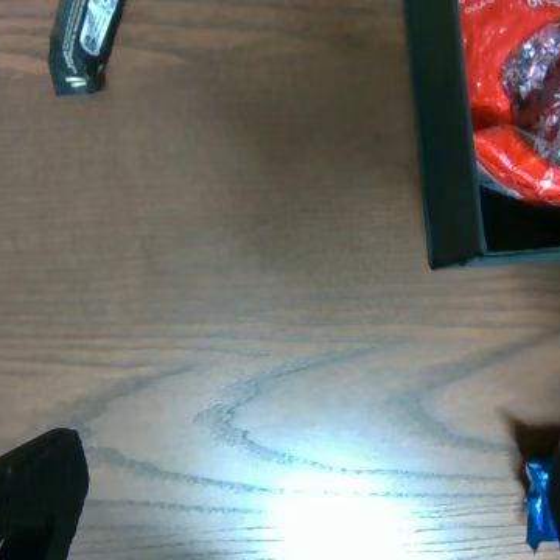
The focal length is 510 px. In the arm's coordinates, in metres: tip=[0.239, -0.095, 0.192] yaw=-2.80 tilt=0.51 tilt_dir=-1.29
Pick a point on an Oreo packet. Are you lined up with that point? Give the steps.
Oreo packet: at (83, 36)
Going straight down, the gripper lands at: (299, 358)
Gap right in the image ≈ -0.124 m
Gap up in the image ≈ 0.179 m
Image right, in the arm's axes = (cos(yaw), sin(yaw)) = (cos(-2.80), sin(-2.80)) = (-0.942, -0.335)
Image up, in the arm's axes = (-sin(yaw), cos(yaw)) = (0.335, -0.942)
Move = gap right · image right + gap up · image up = -0.124 · (-0.942, -0.335) + 0.179 · (0.335, -0.942) = (0.177, -0.127) m
Goal = tip + move = (0.239, -0.095) + (0.177, -0.127) = (0.416, -0.222) m
Length of the move = √(0.177² + (-0.127)²) = 0.218 m
Lined up (within 0.02 m)? 0.218 ≥ 0.02, so no
